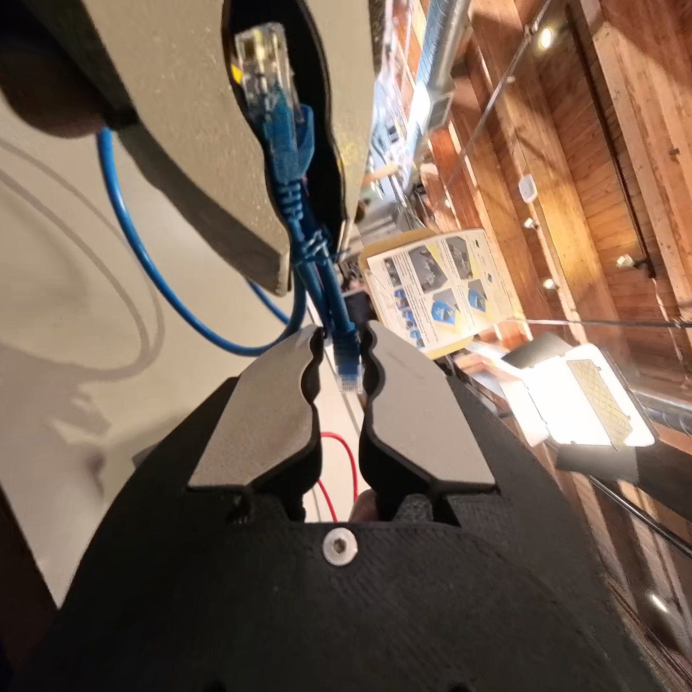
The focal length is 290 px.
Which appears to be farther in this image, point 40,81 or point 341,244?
point 341,244

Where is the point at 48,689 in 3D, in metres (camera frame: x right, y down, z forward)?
(-0.040, 0.046, 0.039)

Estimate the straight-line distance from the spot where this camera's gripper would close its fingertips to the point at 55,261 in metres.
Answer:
0.154

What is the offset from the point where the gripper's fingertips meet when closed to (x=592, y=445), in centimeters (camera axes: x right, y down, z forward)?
(56.9, 23.8, 52.5)

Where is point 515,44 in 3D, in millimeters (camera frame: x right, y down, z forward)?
(1763, -3128, 3012)

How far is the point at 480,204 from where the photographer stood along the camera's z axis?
466.8 cm

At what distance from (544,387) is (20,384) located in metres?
0.933

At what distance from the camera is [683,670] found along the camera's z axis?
3956 mm

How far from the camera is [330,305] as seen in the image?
11.2 cm

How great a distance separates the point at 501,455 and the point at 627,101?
315.1 cm

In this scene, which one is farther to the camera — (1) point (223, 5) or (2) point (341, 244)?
(2) point (341, 244)

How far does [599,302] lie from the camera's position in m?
3.204

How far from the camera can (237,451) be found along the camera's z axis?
0.071 meters

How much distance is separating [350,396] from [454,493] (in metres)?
0.706

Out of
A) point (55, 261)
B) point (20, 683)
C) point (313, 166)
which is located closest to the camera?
point (20, 683)

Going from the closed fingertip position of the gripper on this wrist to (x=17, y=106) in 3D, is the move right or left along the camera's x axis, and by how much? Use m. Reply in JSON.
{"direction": "left", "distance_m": 0.066}

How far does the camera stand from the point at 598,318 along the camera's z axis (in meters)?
3.222

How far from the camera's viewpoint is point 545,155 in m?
3.115

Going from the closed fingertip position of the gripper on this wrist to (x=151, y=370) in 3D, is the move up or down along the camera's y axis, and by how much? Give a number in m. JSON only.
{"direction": "down", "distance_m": 0.024}

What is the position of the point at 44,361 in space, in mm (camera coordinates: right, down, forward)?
(-134, 7, 129)

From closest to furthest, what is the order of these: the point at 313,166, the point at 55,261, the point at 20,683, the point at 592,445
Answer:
the point at 20,683, the point at 313,166, the point at 55,261, the point at 592,445

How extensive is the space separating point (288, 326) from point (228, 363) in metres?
0.173

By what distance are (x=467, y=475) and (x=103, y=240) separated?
237 millimetres

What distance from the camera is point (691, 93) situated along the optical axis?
1887mm

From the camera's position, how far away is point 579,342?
3948 mm

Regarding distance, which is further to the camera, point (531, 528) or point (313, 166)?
point (313, 166)

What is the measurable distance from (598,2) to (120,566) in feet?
11.145
